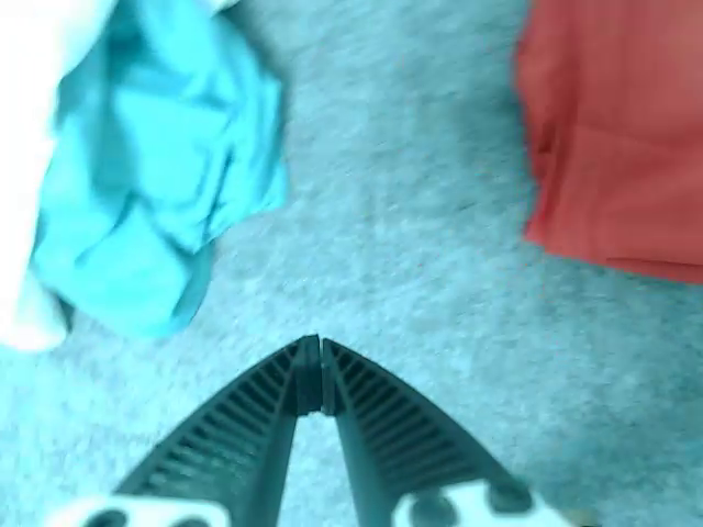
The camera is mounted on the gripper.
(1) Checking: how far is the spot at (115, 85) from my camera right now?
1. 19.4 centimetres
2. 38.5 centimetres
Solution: 1
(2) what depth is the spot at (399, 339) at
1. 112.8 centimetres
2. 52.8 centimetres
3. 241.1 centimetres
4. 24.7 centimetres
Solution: 4
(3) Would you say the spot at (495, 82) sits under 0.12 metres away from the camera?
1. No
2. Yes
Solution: 1
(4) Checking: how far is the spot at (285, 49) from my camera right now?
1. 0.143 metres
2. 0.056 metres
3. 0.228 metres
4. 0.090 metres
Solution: 3
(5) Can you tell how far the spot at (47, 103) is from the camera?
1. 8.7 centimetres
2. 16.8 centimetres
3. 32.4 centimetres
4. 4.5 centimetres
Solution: 2
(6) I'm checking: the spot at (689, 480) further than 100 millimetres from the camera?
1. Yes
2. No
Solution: 1
